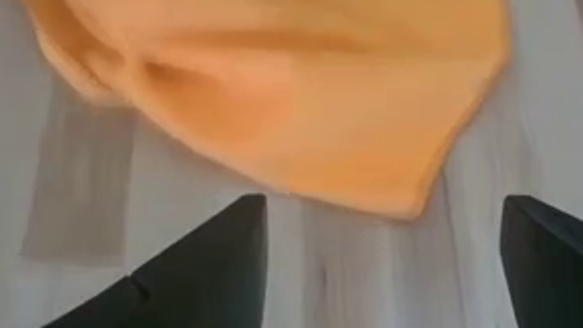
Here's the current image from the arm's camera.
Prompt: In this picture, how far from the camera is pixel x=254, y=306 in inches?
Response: 3.7 in

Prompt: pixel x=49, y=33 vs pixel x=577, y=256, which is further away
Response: pixel x=49, y=33

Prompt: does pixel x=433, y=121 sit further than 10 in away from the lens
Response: yes

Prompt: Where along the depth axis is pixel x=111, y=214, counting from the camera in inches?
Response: 12.9 in

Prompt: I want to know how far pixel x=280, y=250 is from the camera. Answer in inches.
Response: 12.8 in

